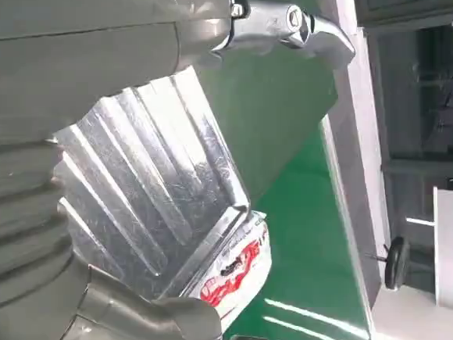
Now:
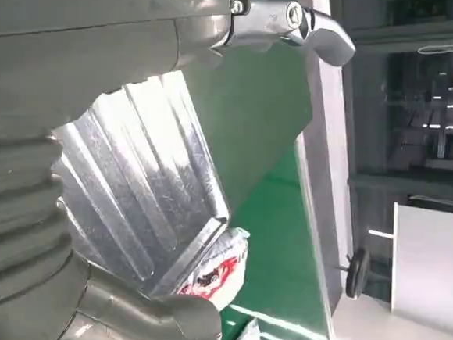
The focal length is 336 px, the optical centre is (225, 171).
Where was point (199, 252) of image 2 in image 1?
[218, 243]
